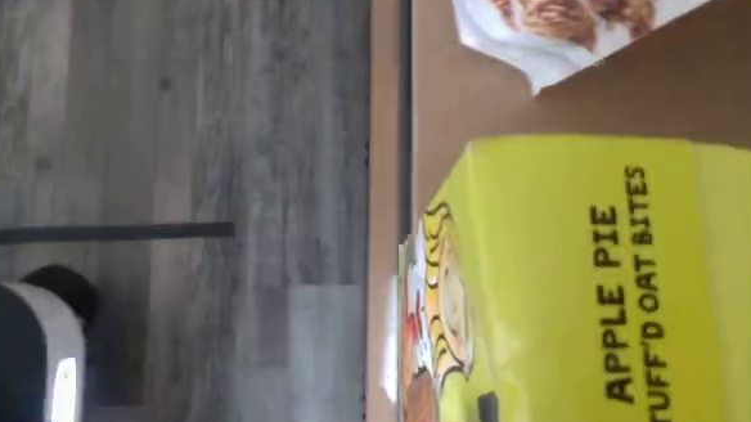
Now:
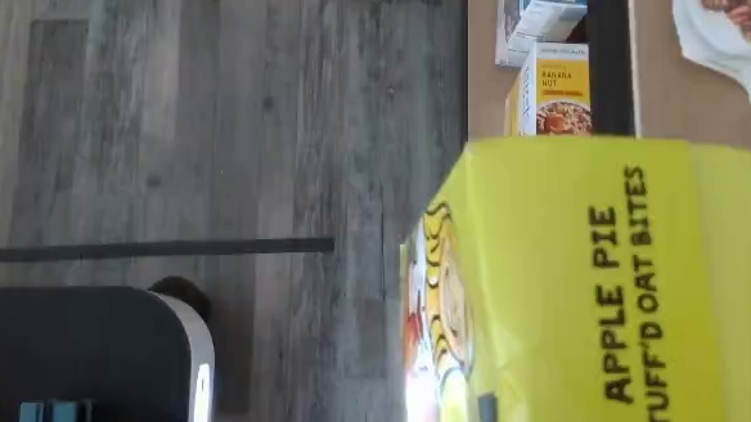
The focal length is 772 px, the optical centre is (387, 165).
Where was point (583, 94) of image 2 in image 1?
hidden
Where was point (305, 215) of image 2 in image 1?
[204, 200]
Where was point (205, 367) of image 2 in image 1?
[69, 361]
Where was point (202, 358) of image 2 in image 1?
[65, 352]
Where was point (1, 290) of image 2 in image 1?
out of view
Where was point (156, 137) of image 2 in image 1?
[45, 118]
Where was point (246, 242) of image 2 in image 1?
[141, 228]
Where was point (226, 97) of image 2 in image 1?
[121, 76]
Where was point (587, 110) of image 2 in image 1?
hidden
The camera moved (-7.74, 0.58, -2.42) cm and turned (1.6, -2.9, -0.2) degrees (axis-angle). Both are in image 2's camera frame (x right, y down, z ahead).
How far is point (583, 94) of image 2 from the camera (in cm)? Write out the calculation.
In image 1: hidden, so can't triangulate
Depth by eye ≈ 79.4 cm
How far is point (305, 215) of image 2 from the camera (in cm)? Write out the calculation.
In image 1: (204, 200)
Lens distortion: small
Without the rotation = (204, 200) rotated by (-1.6, 2.9, 0.2) degrees = (244, 221)
Disparity in x = 244 - 305 = -61 px
Pixels from centre = 244 - 387 = -143 px
Depth = (focal length * move right - pixels from centre * move ahead) / disparity = (772 * (-7.74) - (-143) * (-2.42)) / (-61) = (-5975.28 - 346.06) / (-61) = -6321.34 / (-61) = 103.6 cm
